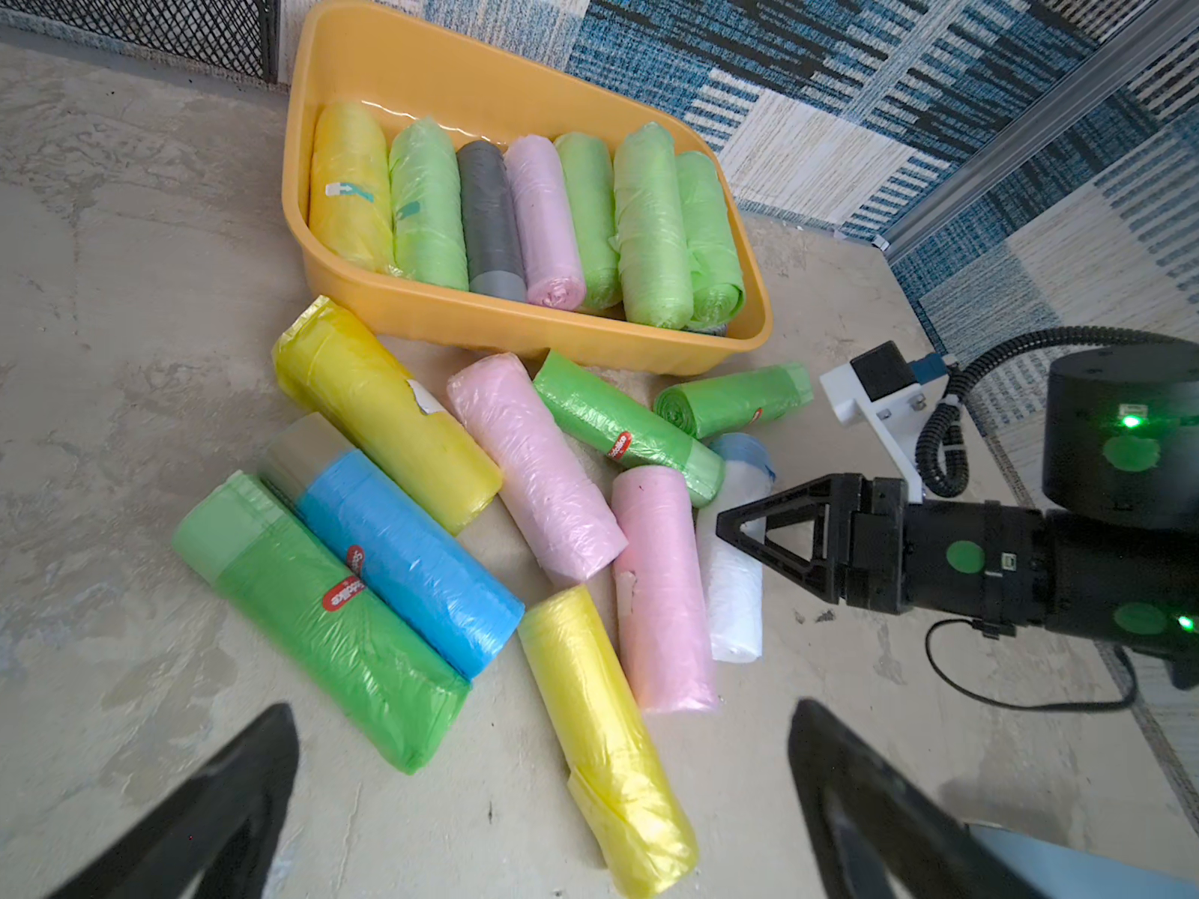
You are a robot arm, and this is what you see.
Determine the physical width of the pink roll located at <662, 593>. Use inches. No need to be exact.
around 2in

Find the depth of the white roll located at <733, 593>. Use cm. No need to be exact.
around 32cm

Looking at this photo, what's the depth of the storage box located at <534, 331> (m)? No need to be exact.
around 0.32m

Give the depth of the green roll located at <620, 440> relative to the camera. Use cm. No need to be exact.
around 33cm

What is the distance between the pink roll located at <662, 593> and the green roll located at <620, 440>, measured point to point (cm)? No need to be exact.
around 10cm

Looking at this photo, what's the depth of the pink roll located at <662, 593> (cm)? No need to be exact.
around 29cm

